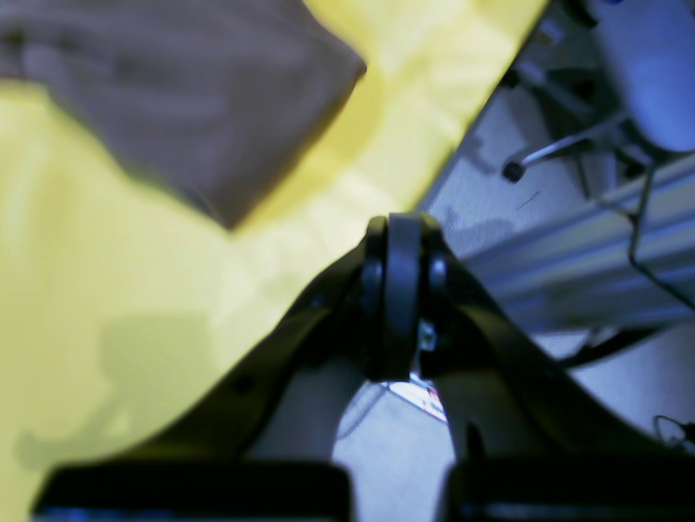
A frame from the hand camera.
Question: Check the photo: how much farther is pixel <187, 75> than the metal rail at <685, 217>?
Answer: Approximately 81 mm.

Question: Please verify whether the lens is less than 440 mm from the shirt at <179, 93>.
Answer: Yes.

Question: Give the depth of pixel <157, 85> relative to the camera.
Answer: Approximately 242 mm.

Question: What's the camera's distance to pixel <440, 271>?
Answer: Approximately 93 mm.

